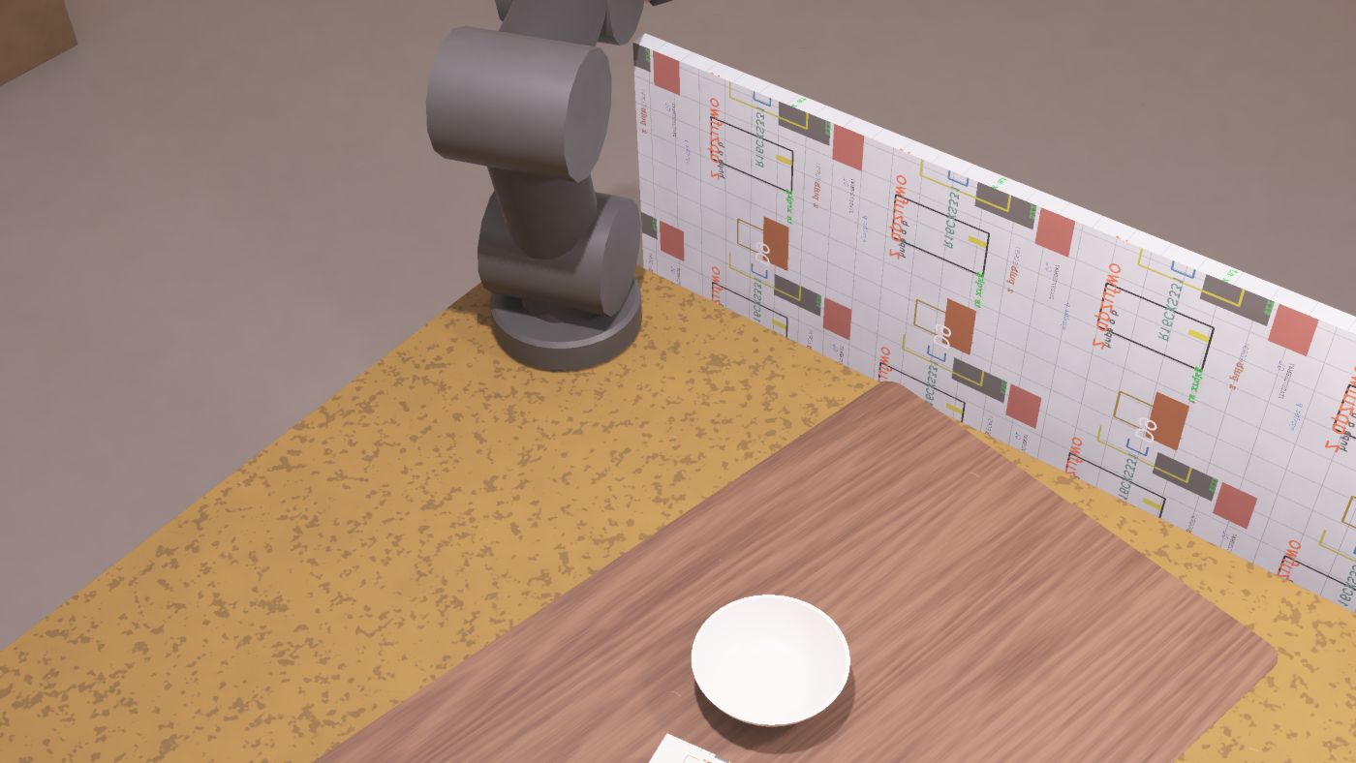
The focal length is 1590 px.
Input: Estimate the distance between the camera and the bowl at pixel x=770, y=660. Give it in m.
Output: 1.19 metres
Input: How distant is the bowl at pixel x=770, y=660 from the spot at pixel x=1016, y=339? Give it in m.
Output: 0.46 metres
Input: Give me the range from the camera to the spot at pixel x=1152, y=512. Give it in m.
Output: 1.50 metres
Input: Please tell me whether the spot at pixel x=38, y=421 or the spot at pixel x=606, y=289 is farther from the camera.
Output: the spot at pixel x=38, y=421
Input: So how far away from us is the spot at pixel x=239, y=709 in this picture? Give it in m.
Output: 1.18 metres
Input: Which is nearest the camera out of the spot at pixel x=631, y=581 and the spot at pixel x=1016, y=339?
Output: the spot at pixel x=631, y=581
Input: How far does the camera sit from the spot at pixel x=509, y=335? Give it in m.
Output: 1.42 metres
